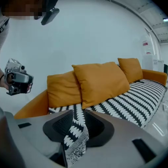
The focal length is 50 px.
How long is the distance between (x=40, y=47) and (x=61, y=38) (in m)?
0.367

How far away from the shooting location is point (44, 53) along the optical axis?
0.540m

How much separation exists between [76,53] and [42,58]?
1.715 ft

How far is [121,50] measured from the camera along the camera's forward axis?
0.714 m

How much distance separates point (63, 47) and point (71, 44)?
12.0 cm

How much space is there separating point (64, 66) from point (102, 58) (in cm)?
59.3

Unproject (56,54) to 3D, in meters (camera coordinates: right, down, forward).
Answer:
(-0.381, -0.428, 0.585)

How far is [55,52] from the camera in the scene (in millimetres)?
570

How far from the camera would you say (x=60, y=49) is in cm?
57.6

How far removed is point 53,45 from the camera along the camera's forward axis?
1.759ft

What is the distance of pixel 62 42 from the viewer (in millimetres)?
545

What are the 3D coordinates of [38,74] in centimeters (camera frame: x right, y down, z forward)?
(-72.3, -14.5, 60.4)

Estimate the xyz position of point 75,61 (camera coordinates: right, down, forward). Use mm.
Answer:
(-120, -320, 659)

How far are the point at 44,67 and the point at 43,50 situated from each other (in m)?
0.283

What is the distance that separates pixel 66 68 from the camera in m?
0.665

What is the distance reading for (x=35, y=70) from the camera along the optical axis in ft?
1.863

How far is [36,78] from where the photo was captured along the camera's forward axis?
0.609 meters

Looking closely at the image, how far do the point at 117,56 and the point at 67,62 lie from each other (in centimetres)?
84.9
